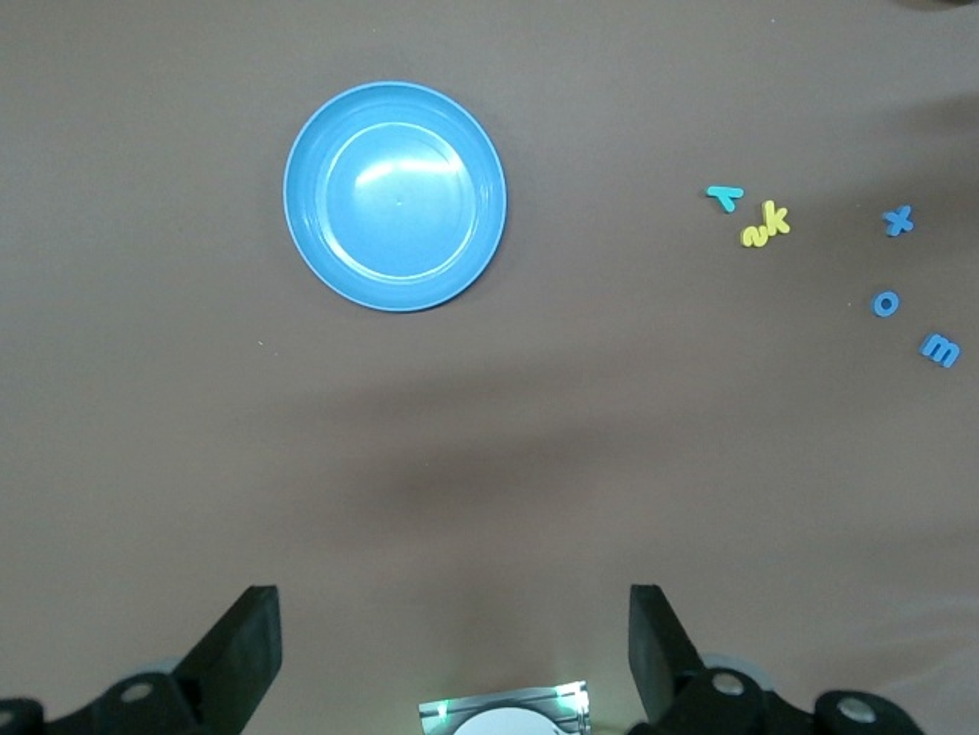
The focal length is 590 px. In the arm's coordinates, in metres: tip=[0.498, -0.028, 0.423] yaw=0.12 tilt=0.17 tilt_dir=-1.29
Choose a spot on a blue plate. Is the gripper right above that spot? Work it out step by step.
Blue plate: at (395, 187)
Spot straight below the gripper: (470, 325)
Offset right in the picture ≈ -0.065 m
Offset up in the picture ≈ 0.130 m
Picture right, in the arm's axes = (cos(yaw), sin(yaw)) = (cos(0.12), sin(0.12)) = (0.993, 0.120)
Picture up, in the arm's axes = (-sin(yaw), cos(yaw)) = (-0.120, 0.993)
Move = offset right × picture right + offset up × picture up = -0.065 × (0.993, 0.120) + 0.130 × (-0.120, 0.993) = (-0.080, 0.121) m
New position = tip + move = (0.498, -0.028) + (-0.080, 0.121) = (0.418, 0.093) m
Distance to move = √((-0.080)² + 0.121²) = 0.145 m
Lined up (within 0.02 m)? 0.145 ≥ 0.02, so no
